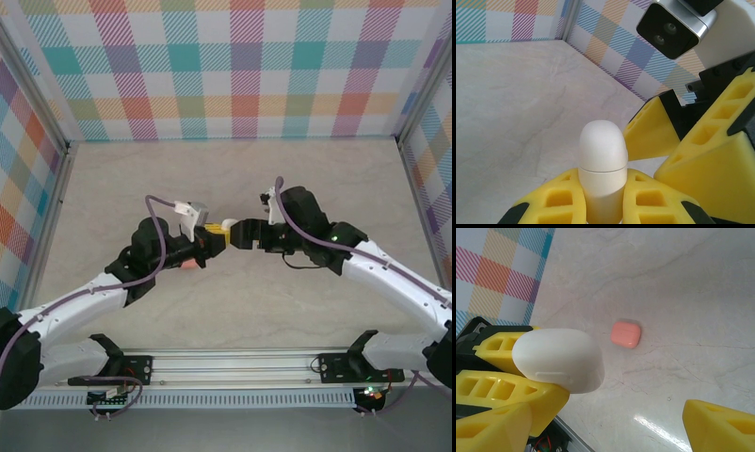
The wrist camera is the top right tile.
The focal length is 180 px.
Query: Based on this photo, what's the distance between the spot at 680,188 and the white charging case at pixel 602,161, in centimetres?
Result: 3.3
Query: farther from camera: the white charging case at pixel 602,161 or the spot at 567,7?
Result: spot at 567,7
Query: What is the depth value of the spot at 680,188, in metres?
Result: 0.070
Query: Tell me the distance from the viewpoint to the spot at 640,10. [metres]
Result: 0.643
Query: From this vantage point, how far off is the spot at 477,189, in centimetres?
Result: 25.6
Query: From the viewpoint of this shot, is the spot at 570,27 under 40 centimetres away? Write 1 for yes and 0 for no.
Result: 0
